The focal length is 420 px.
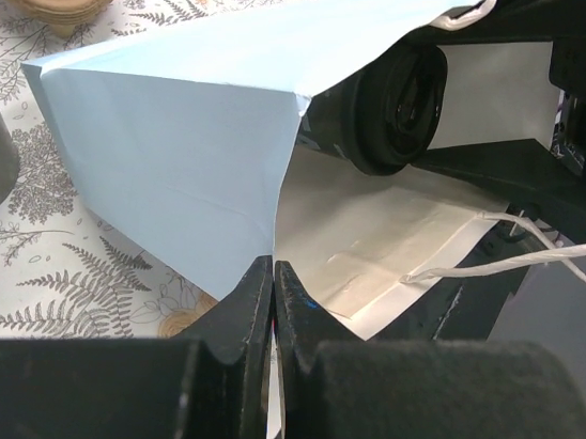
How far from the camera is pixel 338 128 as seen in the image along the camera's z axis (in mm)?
240

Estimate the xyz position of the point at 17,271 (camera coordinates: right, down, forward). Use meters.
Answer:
(-0.209, 0.040, 0.308)

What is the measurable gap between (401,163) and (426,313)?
0.791 ft

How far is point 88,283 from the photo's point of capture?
32.5cm

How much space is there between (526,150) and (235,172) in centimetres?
19.0

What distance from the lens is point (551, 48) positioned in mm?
234

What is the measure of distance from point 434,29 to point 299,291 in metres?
0.170

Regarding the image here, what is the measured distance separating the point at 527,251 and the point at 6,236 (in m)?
0.552

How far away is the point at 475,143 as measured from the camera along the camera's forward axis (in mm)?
269

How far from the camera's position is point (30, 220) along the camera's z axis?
323mm

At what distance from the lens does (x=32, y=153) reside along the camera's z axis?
34.0 centimetres

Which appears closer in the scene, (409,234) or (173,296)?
(409,234)

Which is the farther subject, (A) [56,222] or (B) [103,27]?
(B) [103,27]

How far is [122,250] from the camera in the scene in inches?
13.52

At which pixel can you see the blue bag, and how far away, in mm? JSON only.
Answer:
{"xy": [167, 140], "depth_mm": 165}

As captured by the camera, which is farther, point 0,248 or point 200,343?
point 0,248

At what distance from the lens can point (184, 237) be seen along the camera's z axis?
191 mm

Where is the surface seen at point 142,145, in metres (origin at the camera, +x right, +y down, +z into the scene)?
(-0.067, -0.033, 0.183)
